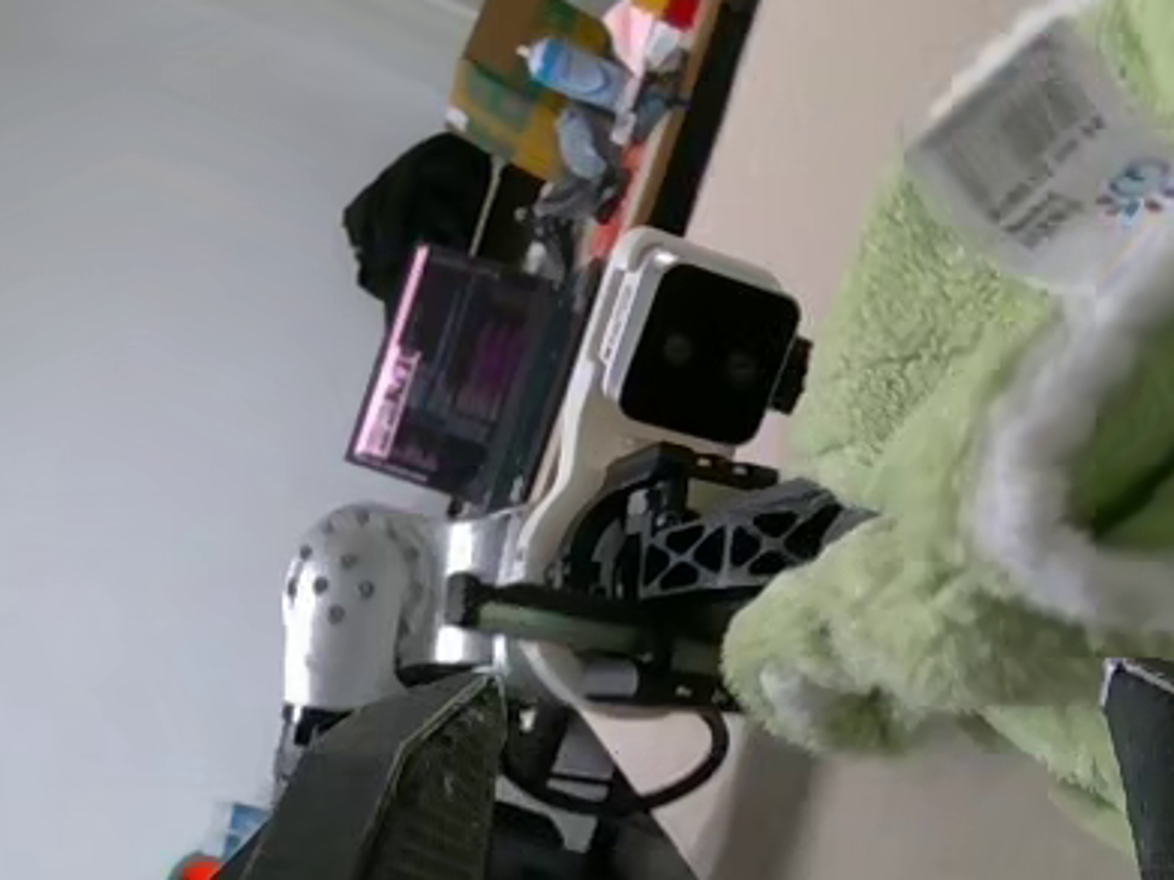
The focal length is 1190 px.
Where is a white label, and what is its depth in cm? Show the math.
Location: (1049, 127)
Endpoints: (968, 239), (1120, 86)
Size in pixels = √((1120 − 968)² + (239 − 86)²) = 216 px
Real size ≈ 3.0 cm
Depth = focal length × real size / size in pixels = 1190 × 3.0 / 216 = 16.5 cm
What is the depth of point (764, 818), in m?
0.359
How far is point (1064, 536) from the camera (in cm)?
12.1
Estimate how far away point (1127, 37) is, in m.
0.166
